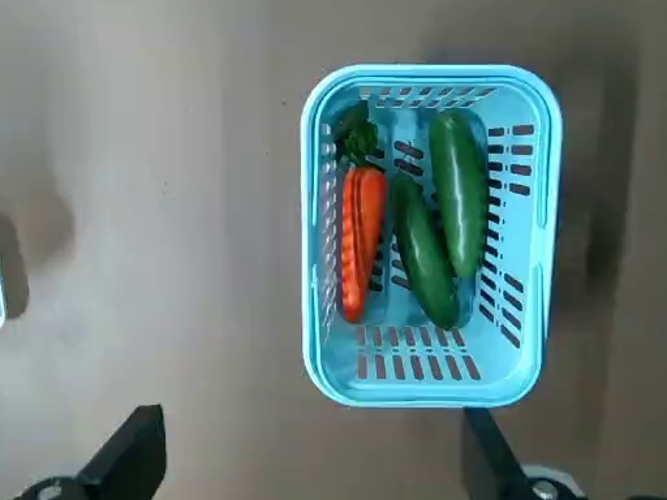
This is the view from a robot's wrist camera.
How far is the spot at 611,386 to the basket located at 421,376 (millimeters)?
Answer:
277 millimetres
Estimate the camera's range to the spot at 371,427. Use millimeters.
Answer:
597 millimetres
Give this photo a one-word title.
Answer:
Vegetables
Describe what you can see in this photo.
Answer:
A light blue plastic basket with slotted sides sits on a plain brownish-grey surface. Inside it are an orange carrot with a green top and two long dark green vegetables that look like cucumbers. Black gripper parts show along the bottom edge of the photo.
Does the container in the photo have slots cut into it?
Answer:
Yes, it has many slots.
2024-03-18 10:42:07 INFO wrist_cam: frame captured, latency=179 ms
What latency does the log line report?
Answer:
The log line reports a latency of 179 ms.
I want the depth gap: how far behind the spot at 279,89 is the spot at 400,445 (millimeters)?
Answer:
84 millimetres
Please report the distance between the lens and the basket located at 421,376. Use millimeters.
Answer:
451 millimetres
